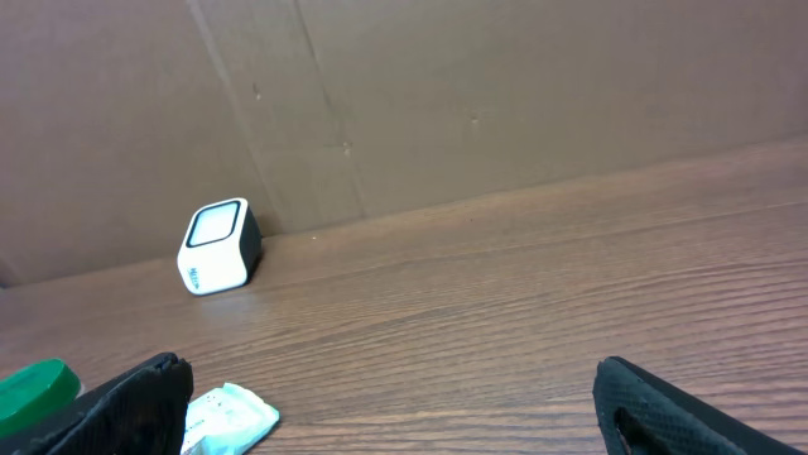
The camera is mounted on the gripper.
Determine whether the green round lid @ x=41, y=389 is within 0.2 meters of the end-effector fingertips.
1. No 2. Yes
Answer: 1.
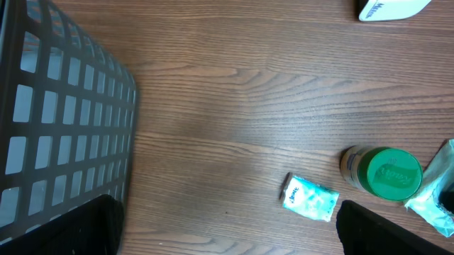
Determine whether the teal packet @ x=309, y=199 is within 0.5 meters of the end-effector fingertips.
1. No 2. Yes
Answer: 2.
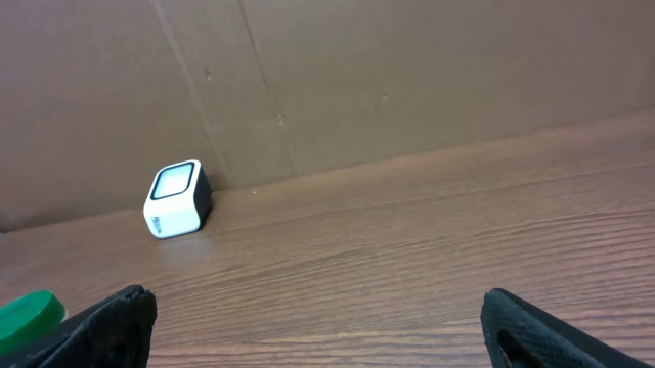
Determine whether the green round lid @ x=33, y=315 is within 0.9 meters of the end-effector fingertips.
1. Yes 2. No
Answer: 1.
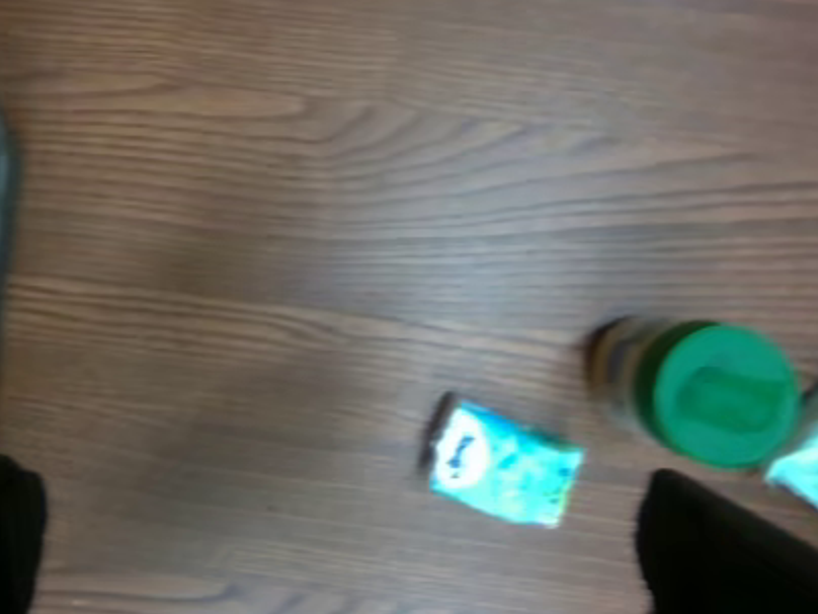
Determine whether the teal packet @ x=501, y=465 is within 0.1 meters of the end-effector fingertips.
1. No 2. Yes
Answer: 1.
